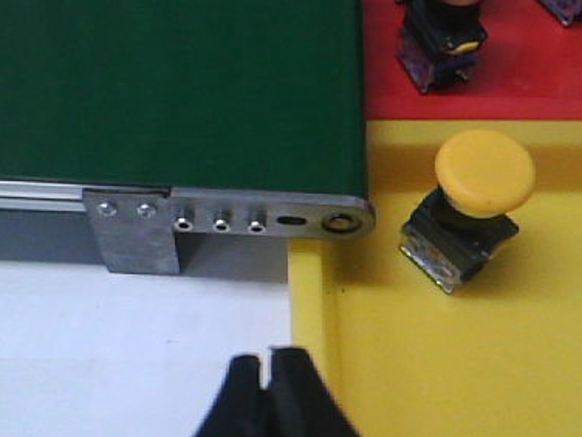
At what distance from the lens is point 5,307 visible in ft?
1.11

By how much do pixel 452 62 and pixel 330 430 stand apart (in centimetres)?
32.3

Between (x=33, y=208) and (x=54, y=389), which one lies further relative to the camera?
(x=54, y=389)

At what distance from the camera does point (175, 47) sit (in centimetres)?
32.4

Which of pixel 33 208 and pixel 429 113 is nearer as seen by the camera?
pixel 33 208

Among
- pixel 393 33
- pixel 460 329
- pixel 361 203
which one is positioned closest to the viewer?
pixel 361 203

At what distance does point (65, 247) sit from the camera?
0.35 meters

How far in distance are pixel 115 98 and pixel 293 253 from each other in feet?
0.32

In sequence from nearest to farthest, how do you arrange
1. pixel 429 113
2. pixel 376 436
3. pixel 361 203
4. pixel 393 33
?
pixel 361 203
pixel 376 436
pixel 429 113
pixel 393 33

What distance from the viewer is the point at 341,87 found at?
12.54 inches

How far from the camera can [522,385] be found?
0.33 m

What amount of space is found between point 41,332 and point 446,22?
0.781 ft

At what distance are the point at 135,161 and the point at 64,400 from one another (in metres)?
0.11

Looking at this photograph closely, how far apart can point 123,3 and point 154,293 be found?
0.13 m

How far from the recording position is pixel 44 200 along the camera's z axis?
29.4 cm

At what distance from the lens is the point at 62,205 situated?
0.973 feet

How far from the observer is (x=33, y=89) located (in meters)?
0.31

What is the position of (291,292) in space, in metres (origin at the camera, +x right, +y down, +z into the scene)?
(0.000, 0.030, 0.313)

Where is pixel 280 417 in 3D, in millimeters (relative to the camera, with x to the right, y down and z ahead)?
(-1, 24, 93)

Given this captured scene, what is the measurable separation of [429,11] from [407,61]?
3.7cm

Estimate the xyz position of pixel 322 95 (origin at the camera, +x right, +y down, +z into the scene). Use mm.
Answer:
(13, -51, 316)

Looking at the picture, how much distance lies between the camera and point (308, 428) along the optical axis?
0.292ft

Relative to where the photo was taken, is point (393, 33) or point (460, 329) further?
point (393, 33)
